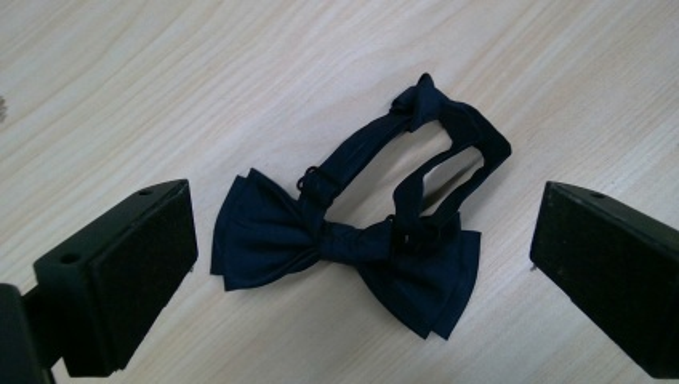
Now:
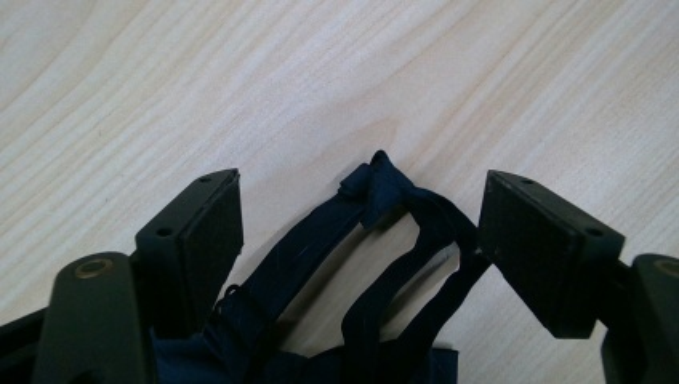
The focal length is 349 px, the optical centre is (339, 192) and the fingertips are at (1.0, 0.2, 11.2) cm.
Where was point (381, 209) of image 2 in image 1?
[425, 117]
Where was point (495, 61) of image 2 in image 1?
[515, 18]
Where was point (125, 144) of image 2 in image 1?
[227, 76]
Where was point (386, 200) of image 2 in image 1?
[428, 110]
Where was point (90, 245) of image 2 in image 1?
[198, 149]
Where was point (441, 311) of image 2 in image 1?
[466, 190]
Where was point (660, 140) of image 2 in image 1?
[650, 79]
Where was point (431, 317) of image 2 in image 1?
[459, 195]
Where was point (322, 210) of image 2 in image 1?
[376, 121]
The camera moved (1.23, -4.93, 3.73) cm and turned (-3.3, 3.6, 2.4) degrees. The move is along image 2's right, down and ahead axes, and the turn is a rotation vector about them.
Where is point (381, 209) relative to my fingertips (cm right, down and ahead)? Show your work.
In image 1: (425, 117)
Lens distortion: small
With the camera's turn undone = (425, 117) rotated by (3.3, -3.6, -2.4) degrees = (400, 94)
Parallax in y = 94 − 209 = -115 px
Pixels from centre = 94 − 192 = -98 px
Depth = (focal length × move down − pixels from centre × move ahead) / parallax = (349 × (-4.93) − (-98) × 3.73) / (-115) = (-1720.57 − (-365.54)) / (-115) = -1355.03 / (-115) = 11.8 cm
Right of the camera = (x − centre x) × depth / focal length = (381 − 339) × 11.8 / 349 = 1.4 cm
Down from the camera = (y − centre y) × depth / focal length = (209 − 192) × 11.8 / 349 = 0.6 cm
Offset = (right, down, depth) − fingertips = (1.4, 0.6, 11.8) − (1.0, 0.2, 11.2) = (0.4, 0.4, 0.6) cm
Between the fingers? yes
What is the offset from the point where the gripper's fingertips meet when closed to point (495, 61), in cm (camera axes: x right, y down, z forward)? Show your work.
In image 1: (515, 18)
Lens distortion: small
With the camera's turn undone = (515, 18) rotated by (3.3, -3.6, -2.4) degrees = (486, -9)
Parallax in y = -9 − 61 = -70 px
Pixels from centre = -9 − 192 = -201 px
Depth = (focal length × move down − pixels from centre × move ahead) / parallax = (349 × (-4.93) − (-201) × 3.73) / (-70) = (-1720.57 − (-749.73)) / (-70) = -970.84 / (-70) = 13.9 cm
Right of the camera = (x − centre x) × depth / focal length = (495 − 339) × 13.9 / 349 = 6.2 cm
Down from the camera = (y − centre y) × depth / focal length = (61 − 192) × 13.9 / 349 = -5.2 cm
Offset = (right, down, depth) − fingertips = (6.2, -5.2, 13.9) − (1.0, 0.2, 11.2) = (5.2, -5.4, 2.7) cm
Between the fingers? no
